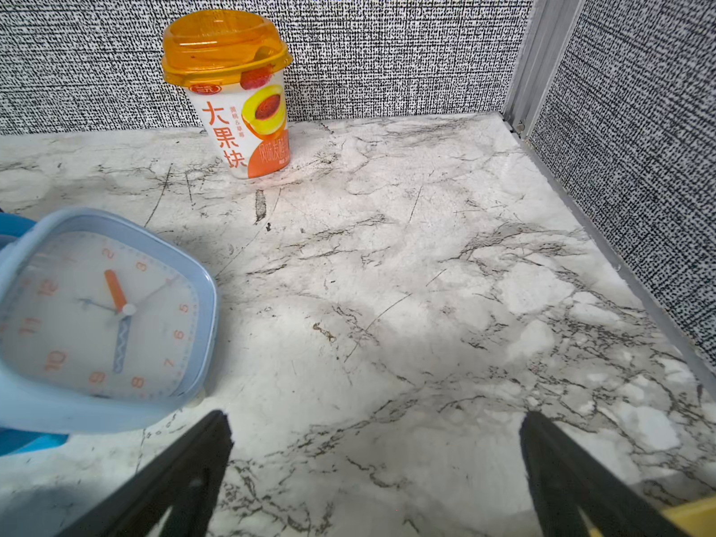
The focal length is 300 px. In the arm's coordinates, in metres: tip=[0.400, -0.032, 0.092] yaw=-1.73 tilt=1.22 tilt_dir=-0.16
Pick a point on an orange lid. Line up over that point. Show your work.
Orange lid: at (227, 52)
Spot straight below the gripper: (378, 484)
Offset right in the image ≈ -0.116 m
Offset up in the image ≈ 0.231 m
Image right, in the arm's axes = (cos(yaw), sin(yaw)) = (cos(-1.73), sin(-1.73)) = (-0.159, -0.987)
Image up, in the arm's axes = (-sin(yaw), cos(yaw)) = (0.987, -0.159)
Move = offset right × image right + offset up × image up = -0.116 × (-0.159, -0.987) + 0.231 × (0.987, -0.159) = (0.246, 0.078) m
New position = tip + move = (0.400, -0.032) + (0.246, 0.078) = (0.646, 0.046) m
Distance to move = √(0.246² + 0.078²) = 0.258 m
Lined up already (within 0.02 m)? 0.258 ≥ 0.02, so no
